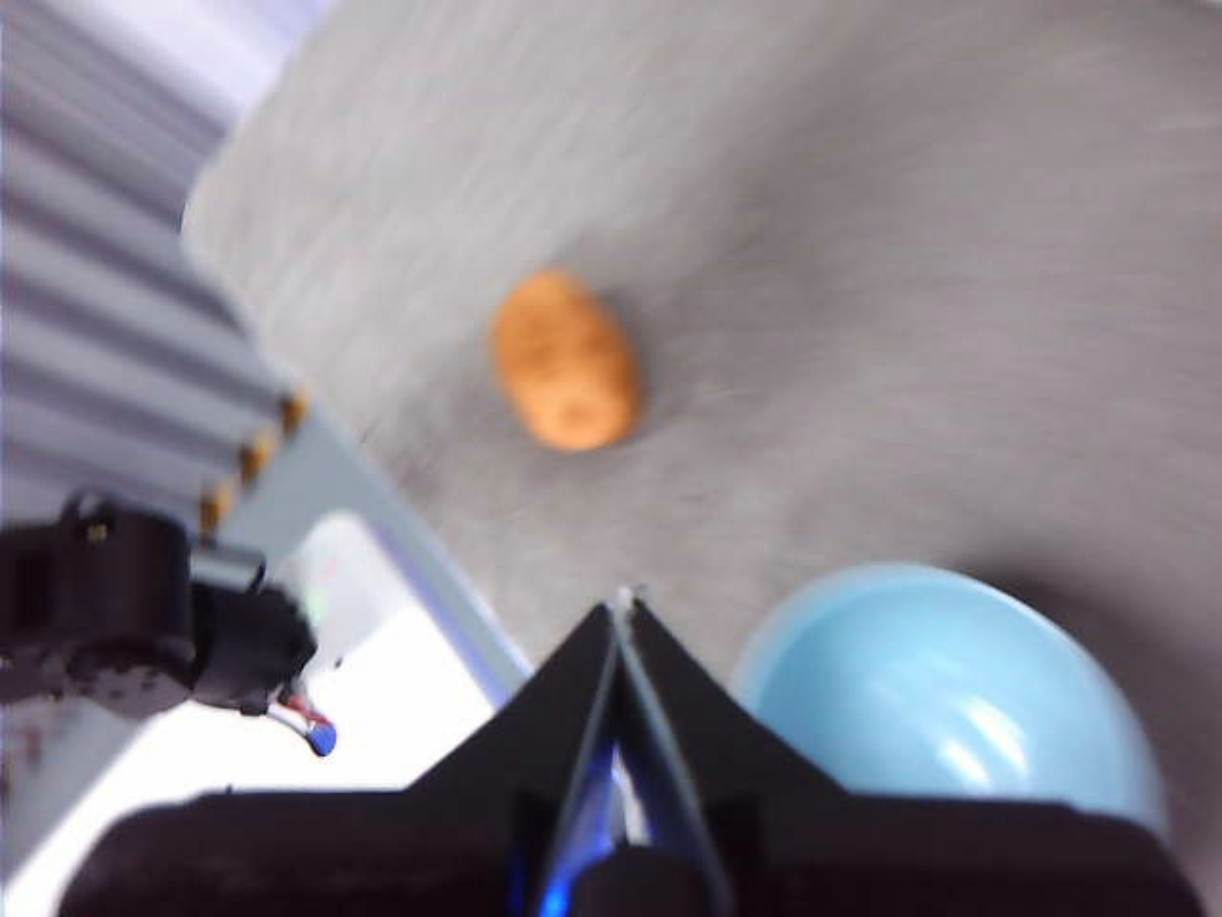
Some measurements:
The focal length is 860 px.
If you stood in front of the camera looking at it, would the blue bowl at (913, 679) be on your left?
(a) yes
(b) no
=> (a) yes
What sign is the blue bowl at (913, 679)'s horizontal offset from centre if leftward counts as positive, positive or negative?
(a) positive
(b) negative
=> (b) negative
